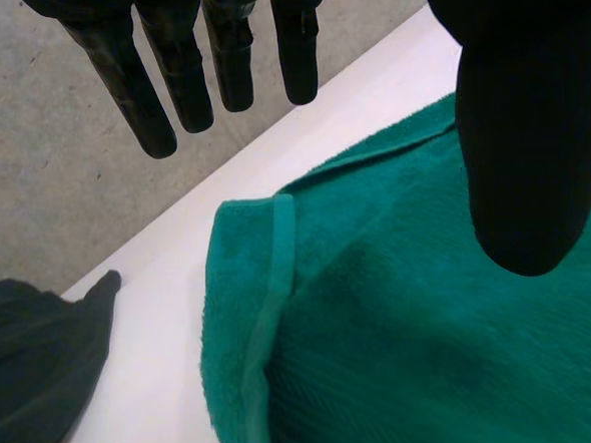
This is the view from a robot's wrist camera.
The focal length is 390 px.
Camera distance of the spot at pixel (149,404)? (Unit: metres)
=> 0.251 m
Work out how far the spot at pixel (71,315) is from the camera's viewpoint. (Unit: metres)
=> 0.403 m
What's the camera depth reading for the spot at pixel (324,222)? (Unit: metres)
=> 0.289 m
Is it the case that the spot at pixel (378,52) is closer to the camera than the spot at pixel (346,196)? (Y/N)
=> N
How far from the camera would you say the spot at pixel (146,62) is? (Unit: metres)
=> 0.574 m
